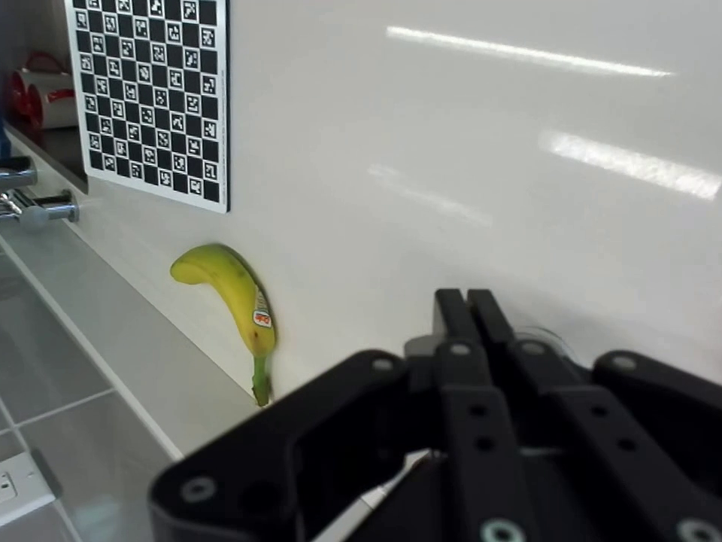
What's the camera's distance to the banana @ (x=237, y=301)?
21.1 inches
Checking: how far is the point at (x=213, y=159) from my camera right now?
21.3 inches
ok so the point at (x=283, y=292) and the point at (x=412, y=143), which one is further away from the camera in this shot
the point at (x=283, y=292)
How far off is the point at (x=28, y=131) from whoever took this picture?
43.7 inches
Looking at this photo, what's the depth of the point at (x=447, y=232)?
14.5 inches
Is the gap between the camera and the point at (x=269, y=38) smaller than 10 inches?
nope
the depth at the point at (x=511, y=469)?
3.2 inches
